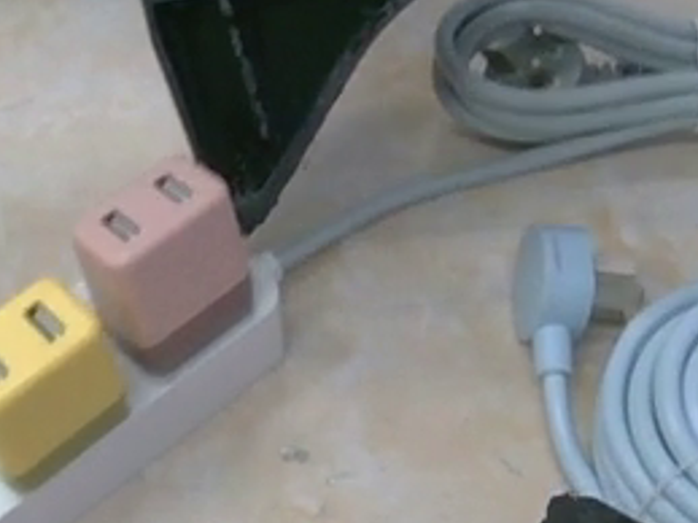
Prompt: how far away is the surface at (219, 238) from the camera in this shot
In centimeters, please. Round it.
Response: It's 32 cm away.

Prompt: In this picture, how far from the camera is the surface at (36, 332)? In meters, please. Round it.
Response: Depth: 0.29 m.

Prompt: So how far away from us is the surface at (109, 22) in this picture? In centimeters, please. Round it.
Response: The camera is 46 cm from the surface at (109, 22).

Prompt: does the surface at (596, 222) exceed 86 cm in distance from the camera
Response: No.

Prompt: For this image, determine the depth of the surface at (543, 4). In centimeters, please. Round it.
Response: 42 cm, roughly.

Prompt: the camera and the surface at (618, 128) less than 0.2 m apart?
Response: No.

